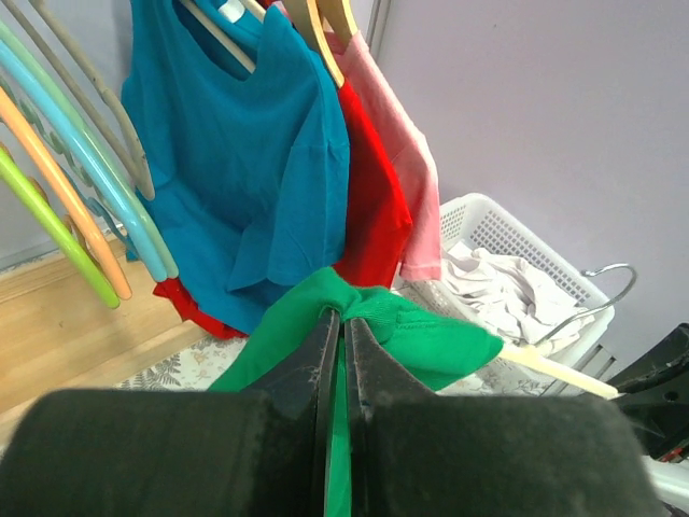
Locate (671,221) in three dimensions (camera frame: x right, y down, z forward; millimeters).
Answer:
(497, -65, 634)

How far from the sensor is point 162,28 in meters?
0.508

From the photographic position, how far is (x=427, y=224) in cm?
49.2

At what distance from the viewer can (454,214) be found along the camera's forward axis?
0.854 meters

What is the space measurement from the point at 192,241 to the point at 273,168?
12.49 inches

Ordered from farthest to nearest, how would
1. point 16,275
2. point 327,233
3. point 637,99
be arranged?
point 16,275
point 637,99
point 327,233

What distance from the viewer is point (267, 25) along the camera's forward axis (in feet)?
1.238

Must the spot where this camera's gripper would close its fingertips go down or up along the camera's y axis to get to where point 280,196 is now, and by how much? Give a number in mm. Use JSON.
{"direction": "up", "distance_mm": 91}

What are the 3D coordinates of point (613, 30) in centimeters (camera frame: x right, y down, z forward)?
(38.2, -33.5, 59.4)

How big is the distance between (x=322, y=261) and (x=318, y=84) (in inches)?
7.46

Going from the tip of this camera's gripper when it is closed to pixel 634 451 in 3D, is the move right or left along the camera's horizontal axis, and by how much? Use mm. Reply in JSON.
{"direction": "right", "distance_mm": 26}

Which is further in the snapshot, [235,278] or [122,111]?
[235,278]

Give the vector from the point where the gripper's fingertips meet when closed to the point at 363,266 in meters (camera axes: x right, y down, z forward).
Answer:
(0.023, -0.016, 0.358)

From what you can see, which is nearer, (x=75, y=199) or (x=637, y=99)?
(x=75, y=199)

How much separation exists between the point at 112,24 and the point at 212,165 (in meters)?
0.229

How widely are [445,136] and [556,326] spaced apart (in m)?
0.445

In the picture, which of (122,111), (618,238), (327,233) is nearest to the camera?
(122,111)

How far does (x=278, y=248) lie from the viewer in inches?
19.23

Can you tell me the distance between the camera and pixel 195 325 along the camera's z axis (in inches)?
25.44

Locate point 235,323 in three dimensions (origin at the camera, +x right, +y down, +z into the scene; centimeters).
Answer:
(-17.8, 9.4, 66.3)

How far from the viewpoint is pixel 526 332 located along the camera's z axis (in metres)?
0.714

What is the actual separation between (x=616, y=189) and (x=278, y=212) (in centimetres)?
56.2

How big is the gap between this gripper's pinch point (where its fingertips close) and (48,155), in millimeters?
248

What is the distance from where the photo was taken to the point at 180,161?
2.235 feet

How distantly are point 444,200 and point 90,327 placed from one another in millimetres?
745

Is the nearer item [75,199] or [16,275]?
[75,199]

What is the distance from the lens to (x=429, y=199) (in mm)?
474
